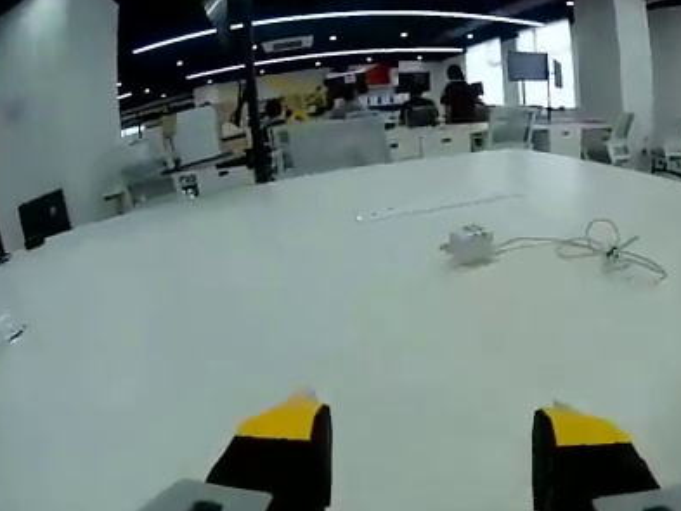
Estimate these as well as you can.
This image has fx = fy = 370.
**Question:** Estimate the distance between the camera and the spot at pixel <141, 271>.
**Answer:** About 545 millimeters

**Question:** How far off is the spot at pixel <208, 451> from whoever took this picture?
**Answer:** About 202 millimeters

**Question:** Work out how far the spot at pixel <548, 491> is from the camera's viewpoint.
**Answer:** About 63 millimeters

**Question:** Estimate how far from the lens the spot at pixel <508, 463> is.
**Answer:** About 157 millimeters

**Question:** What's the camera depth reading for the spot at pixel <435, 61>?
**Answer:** About 5528 millimeters

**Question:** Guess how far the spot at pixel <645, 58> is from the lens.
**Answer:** About 2840 millimeters

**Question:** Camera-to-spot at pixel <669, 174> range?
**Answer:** About 2983 millimeters

